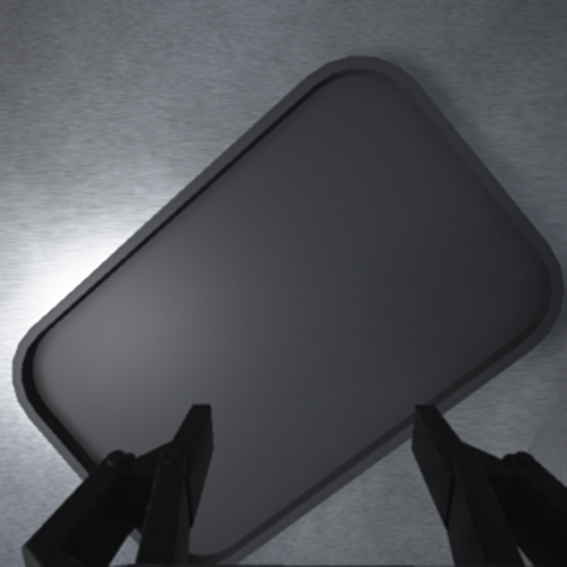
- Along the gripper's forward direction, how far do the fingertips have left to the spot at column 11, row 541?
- Roughly 0.093 meters ahead of the tips.
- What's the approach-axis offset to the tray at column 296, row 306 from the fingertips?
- That'd be 0.106 meters.
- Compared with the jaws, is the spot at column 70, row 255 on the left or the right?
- It's left for the spot at column 70, row 255.
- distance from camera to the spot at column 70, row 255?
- I'd estimate 0.255 meters.
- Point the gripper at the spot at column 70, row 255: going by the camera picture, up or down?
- Should be up.
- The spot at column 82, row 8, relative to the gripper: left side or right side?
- From what I can see, left.
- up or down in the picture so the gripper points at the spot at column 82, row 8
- Should be up.
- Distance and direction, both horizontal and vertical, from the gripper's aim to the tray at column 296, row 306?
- Roughly 0.004 meters left and 0.005 meters up.
